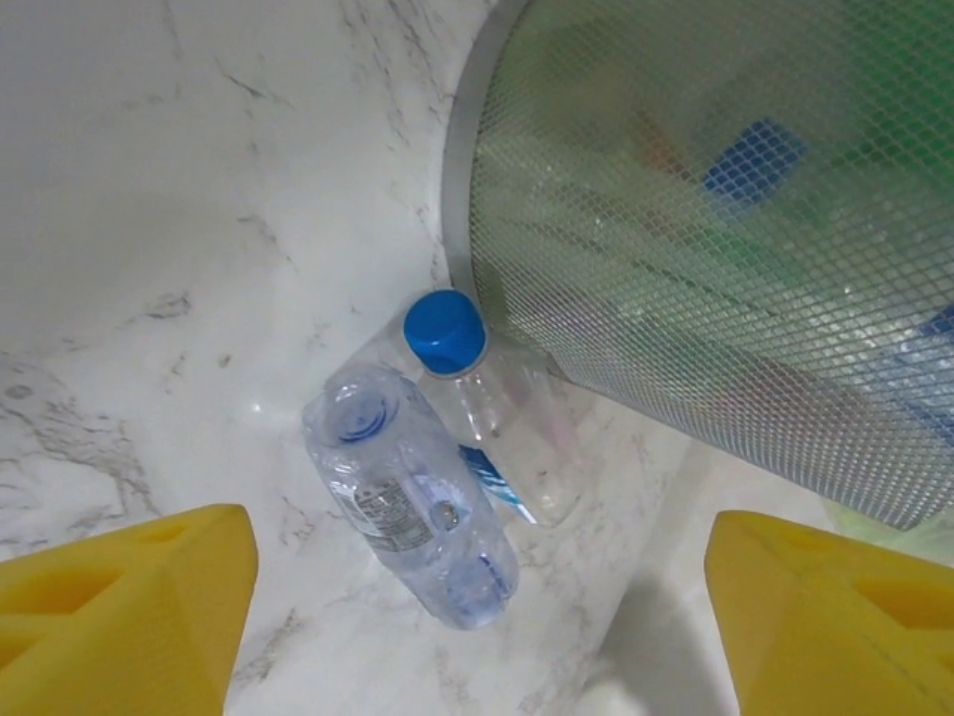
| the blue cap seen at [444, 334] real width | 3.0 cm |
| width across the bottle seen at [389, 463] | 4.9 cm |
